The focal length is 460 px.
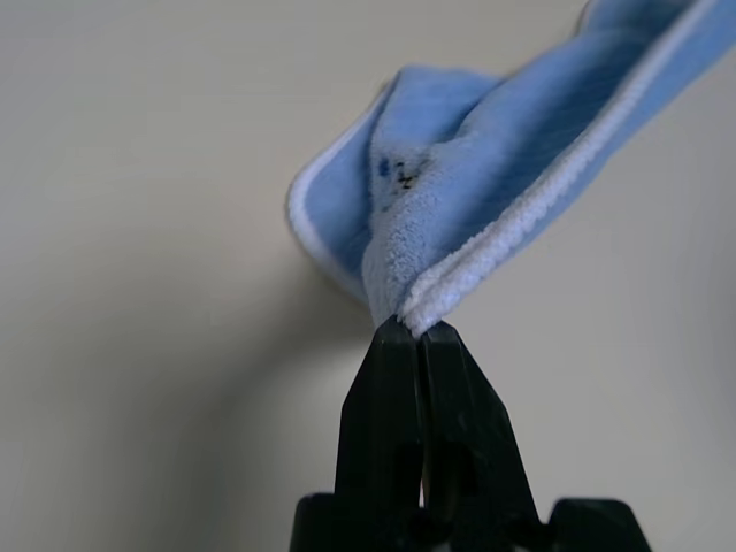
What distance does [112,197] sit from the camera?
0.231 m

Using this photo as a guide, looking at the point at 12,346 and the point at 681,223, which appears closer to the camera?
the point at 12,346

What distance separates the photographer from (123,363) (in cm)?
20.6

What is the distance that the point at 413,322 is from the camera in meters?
0.104

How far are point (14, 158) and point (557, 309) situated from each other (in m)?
0.309

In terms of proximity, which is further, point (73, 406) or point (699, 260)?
point (699, 260)

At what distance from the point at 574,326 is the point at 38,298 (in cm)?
28.8

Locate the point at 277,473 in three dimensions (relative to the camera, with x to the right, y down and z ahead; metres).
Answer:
(-0.042, 0.090, 0.208)

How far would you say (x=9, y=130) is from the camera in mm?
228

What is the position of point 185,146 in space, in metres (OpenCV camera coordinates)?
(-0.101, -0.073, 0.250)

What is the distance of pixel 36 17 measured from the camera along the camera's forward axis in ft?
0.827

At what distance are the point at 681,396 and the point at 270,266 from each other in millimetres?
264

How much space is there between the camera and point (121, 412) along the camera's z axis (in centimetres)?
19.9

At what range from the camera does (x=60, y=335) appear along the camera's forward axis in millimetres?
204

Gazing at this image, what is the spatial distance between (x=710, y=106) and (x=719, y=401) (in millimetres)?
243

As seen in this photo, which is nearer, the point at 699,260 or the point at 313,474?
the point at 313,474

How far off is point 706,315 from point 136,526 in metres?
0.359

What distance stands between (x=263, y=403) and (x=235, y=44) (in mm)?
218

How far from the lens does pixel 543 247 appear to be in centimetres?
28.9

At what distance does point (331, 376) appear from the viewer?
0.227m

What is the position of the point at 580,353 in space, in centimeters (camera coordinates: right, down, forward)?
(12.8, 4.6, 27.3)
